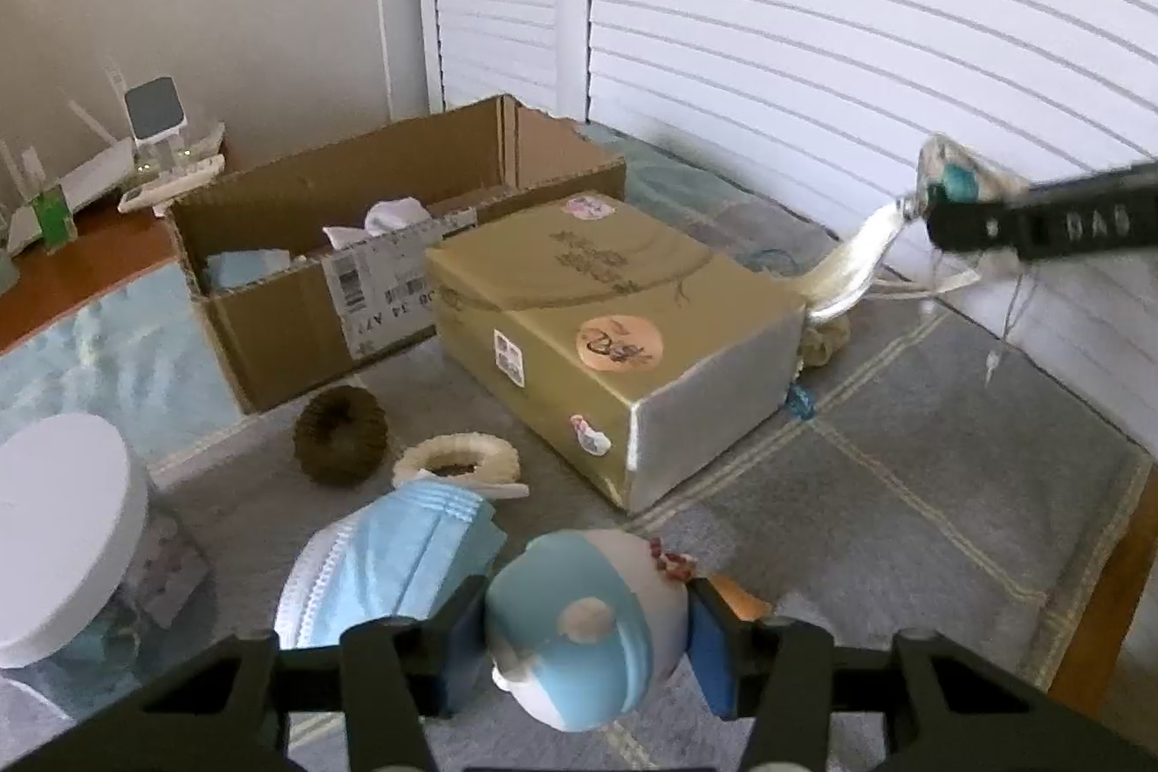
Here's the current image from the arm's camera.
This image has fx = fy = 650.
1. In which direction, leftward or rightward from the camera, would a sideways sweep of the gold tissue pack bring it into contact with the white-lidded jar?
Leftward
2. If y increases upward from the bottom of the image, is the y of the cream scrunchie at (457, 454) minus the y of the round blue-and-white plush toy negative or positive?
Positive
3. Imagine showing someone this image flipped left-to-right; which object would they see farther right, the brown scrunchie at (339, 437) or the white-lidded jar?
The white-lidded jar
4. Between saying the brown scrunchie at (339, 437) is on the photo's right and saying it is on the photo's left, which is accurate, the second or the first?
The second
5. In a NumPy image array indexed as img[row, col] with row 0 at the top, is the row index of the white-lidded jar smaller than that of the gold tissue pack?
No
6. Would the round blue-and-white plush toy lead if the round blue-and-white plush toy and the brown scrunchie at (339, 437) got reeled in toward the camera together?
Yes
